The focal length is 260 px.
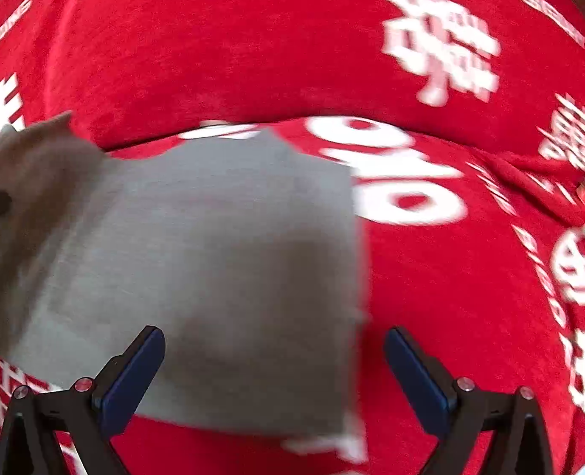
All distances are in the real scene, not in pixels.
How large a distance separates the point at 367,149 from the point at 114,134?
13.99 inches

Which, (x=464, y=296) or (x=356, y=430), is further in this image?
(x=464, y=296)

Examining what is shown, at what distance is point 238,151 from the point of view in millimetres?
244

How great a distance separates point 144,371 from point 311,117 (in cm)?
30.7

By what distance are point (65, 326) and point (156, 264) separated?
0.090m

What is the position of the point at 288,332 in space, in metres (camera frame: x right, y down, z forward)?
(-0.002, 0.049, 0.130)

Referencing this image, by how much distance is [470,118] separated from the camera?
271 millimetres

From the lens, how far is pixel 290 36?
220 mm

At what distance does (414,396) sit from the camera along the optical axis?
0.075m

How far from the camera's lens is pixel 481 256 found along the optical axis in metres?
0.174

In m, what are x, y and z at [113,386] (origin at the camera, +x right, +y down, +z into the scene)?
(-0.055, 0.046, 0.057)

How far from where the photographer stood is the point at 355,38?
8.53 inches

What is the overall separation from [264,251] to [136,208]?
132mm

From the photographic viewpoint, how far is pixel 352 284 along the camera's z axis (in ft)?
0.495

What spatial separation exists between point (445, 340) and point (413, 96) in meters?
0.274

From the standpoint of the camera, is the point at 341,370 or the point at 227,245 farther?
the point at 227,245

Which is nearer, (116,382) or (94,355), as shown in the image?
(116,382)

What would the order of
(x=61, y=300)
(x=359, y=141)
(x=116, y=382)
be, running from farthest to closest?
(x=359, y=141)
(x=61, y=300)
(x=116, y=382)

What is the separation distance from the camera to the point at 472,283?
0.158m

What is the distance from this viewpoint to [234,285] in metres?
0.148

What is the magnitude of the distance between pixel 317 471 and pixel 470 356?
11.3 cm

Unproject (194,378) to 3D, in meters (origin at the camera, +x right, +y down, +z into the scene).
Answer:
(-0.051, 0.075, 0.117)

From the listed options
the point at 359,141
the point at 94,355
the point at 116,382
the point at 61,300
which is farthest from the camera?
the point at 359,141
